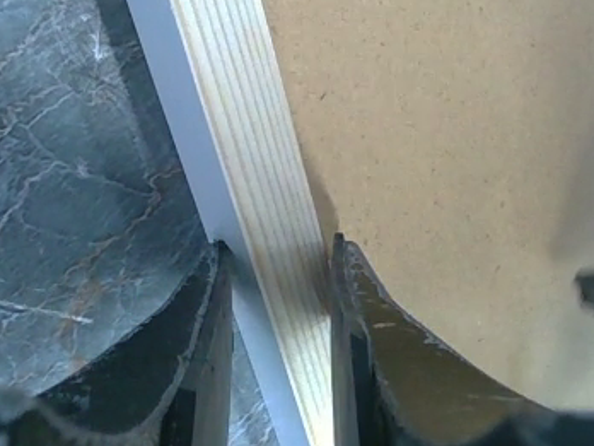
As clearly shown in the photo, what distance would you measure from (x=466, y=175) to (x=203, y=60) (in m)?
0.079

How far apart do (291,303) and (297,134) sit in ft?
0.151

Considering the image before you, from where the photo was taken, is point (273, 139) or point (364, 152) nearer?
point (273, 139)

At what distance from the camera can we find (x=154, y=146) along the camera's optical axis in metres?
0.138

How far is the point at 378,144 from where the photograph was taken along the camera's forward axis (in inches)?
6.16

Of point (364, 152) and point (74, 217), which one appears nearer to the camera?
point (74, 217)

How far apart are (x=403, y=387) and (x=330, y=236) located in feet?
0.255

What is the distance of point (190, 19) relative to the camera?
116mm

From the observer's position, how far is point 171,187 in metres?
0.144

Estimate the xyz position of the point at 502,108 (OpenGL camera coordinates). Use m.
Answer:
(0.049, 0.027, -0.173)

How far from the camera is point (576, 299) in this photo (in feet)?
0.721

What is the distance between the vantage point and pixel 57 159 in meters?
0.129

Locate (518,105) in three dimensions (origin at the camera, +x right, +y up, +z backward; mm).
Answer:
(53, 28, -176)

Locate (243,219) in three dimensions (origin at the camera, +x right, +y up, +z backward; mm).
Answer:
(-10, 1, -135)

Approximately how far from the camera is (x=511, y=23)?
0.165 meters

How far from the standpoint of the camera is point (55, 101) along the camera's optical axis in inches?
4.93

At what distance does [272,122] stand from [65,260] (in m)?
0.046

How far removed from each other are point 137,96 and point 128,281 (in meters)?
0.037

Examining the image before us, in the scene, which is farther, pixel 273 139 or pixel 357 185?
pixel 357 185

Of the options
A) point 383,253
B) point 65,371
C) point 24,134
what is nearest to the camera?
point 24,134

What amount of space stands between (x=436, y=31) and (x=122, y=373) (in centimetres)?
10.5

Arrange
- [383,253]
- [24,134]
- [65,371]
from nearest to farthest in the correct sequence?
[24,134] → [65,371] → [383,253]

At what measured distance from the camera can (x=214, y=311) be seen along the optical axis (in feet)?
0.370
